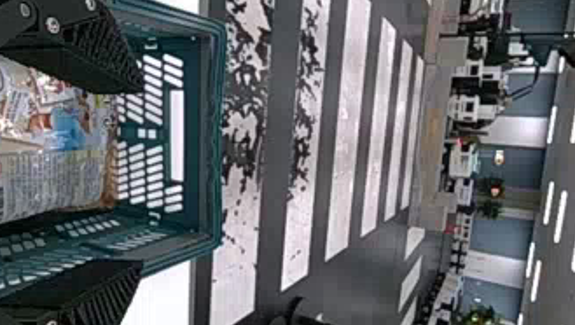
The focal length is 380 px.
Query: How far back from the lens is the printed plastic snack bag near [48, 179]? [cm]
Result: About 31.6 centimeters.
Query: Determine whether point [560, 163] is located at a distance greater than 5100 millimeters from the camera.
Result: Yes.
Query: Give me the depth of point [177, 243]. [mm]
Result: About 320 millimeters.
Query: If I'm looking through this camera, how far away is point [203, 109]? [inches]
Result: About 13.4 inches.
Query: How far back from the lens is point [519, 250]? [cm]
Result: About 1270.4 centimeters.
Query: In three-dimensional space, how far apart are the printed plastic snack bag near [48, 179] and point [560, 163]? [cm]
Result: About 1195.8 centimeters.
